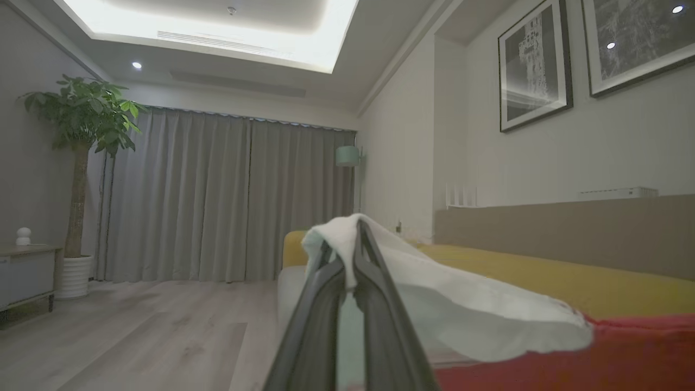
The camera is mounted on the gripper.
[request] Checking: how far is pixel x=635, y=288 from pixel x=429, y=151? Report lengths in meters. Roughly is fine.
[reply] approximately 1.4 metres
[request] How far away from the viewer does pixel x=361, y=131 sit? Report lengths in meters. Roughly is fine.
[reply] approximately 3.5 metres
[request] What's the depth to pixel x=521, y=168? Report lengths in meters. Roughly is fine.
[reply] approximately 1.4 metres
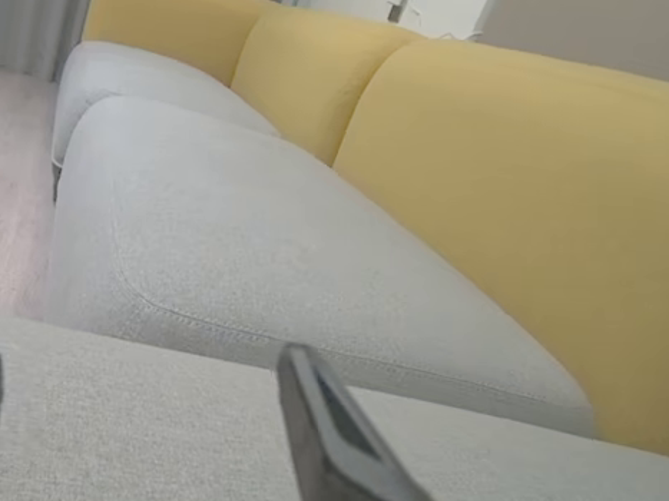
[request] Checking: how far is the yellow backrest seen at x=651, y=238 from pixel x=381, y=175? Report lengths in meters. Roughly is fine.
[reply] approximately 0.7 metres
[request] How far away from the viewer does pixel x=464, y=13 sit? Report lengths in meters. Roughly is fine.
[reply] approximately 2.1 metres
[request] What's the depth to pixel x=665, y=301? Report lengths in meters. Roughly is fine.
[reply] approximately 0.9 metres
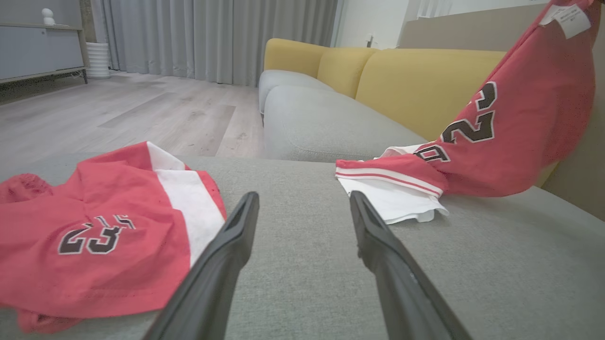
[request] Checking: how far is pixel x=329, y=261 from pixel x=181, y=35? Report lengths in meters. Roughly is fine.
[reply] approximately 3.7 metres
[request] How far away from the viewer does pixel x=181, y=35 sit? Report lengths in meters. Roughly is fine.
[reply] approximately 2.9 metres
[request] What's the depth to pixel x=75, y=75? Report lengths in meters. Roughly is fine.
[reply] approximately 2.2 metres
